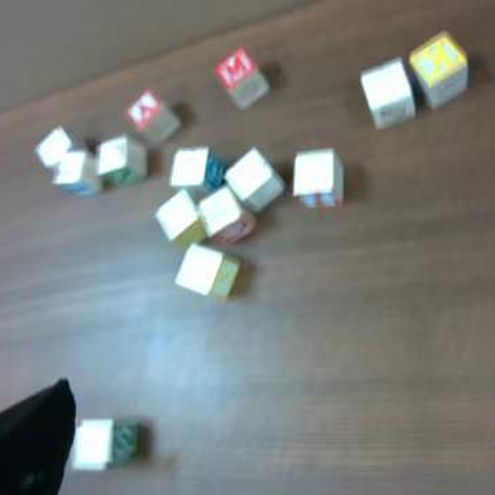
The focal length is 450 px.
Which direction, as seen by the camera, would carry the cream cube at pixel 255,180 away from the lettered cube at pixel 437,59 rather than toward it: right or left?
Left
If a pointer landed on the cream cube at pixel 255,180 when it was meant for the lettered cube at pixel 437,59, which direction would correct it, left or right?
Right
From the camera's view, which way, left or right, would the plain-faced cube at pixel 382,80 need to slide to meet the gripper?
Left
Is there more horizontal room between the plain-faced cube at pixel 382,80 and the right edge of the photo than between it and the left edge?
No
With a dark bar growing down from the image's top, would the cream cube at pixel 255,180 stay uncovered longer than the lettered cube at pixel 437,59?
Yes
